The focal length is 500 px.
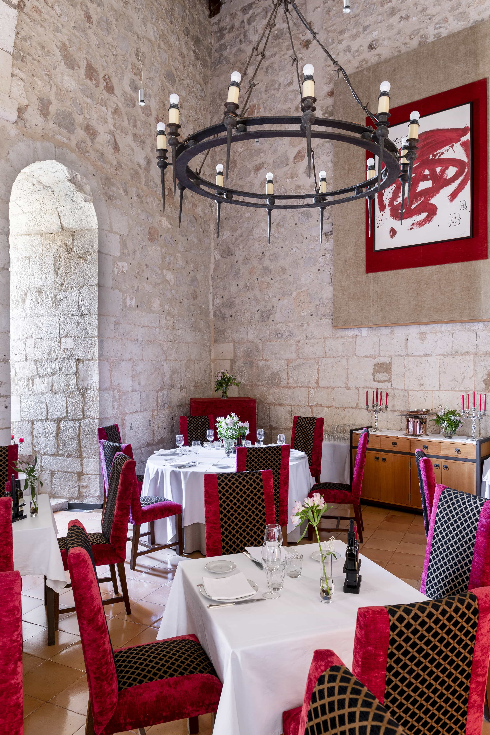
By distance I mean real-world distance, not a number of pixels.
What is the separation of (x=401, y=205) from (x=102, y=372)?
3.76 metres

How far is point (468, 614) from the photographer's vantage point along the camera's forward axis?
124 cm

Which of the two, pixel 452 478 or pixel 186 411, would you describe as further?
pixel 186 411

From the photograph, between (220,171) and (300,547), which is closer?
(300,547)

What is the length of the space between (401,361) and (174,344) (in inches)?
117

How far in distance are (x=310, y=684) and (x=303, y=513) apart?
98 cm

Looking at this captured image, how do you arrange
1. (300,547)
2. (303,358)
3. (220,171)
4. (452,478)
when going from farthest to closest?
(303,358) → (452,478) → (220,171) → (300,547)

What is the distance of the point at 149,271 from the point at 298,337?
2156 mm

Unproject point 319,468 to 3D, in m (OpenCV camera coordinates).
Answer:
(0.78, 1.04, 5.17)

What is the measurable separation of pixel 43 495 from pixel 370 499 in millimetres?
3621

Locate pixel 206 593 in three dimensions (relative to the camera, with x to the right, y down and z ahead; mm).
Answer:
(-143, 839, 1865)

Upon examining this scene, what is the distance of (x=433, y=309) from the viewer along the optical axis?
18.3ft

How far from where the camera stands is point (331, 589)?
1.90 m

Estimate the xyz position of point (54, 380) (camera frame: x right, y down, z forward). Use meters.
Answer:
(-2.18, 0.15, 5.75)

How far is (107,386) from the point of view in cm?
565

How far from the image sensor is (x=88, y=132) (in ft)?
17.7

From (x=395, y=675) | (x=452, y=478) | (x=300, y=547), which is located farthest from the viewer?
(x=452, y=478)

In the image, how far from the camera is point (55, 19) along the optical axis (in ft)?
16.2

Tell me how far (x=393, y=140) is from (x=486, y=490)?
4.05 metres

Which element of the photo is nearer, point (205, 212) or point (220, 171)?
point (220, 171)

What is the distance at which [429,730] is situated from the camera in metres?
1.25

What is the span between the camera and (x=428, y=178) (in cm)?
557

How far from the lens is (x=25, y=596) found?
3528 mm
